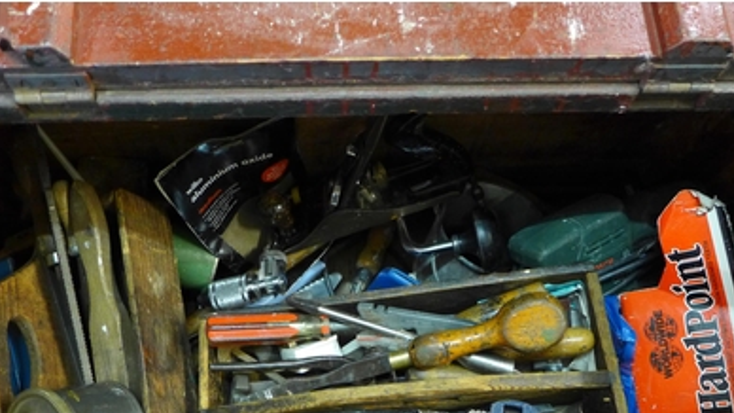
Along the viewing direction, how far away is the screwdriver @ (x=458, y=343)? [mm] Leave out the unit. Answer: 917
Estimate depth: the wooden handle @ (x=99, y=283). [mm] Leave out the unit. Answer: 889
Estimate the distance from the camera to the orange hardpoint box. [mm] Leave out the unit. Answer: 918
What does the screwdriver @ (x=458, y=343) measure lengthwise? [mm] Leave out the unit. Answer: 246
